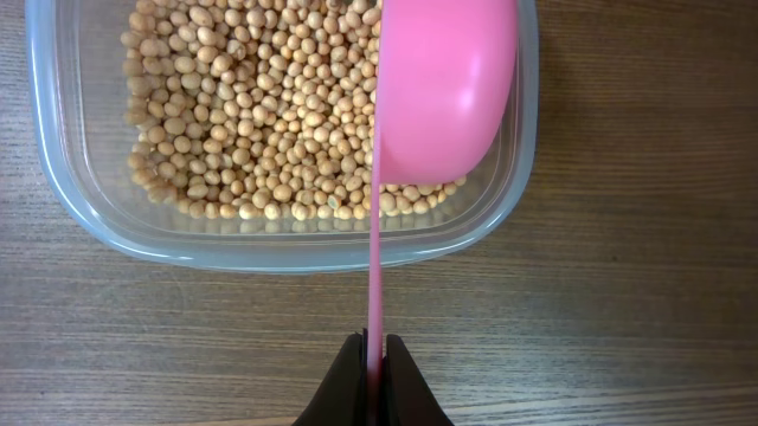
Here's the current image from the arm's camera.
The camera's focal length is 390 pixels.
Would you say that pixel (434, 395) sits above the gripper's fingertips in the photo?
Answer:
no
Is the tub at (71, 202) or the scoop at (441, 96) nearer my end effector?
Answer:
scoop
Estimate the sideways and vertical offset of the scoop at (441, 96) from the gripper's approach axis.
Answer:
16 mm right; 58 mm up
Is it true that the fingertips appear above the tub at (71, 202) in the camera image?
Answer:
no
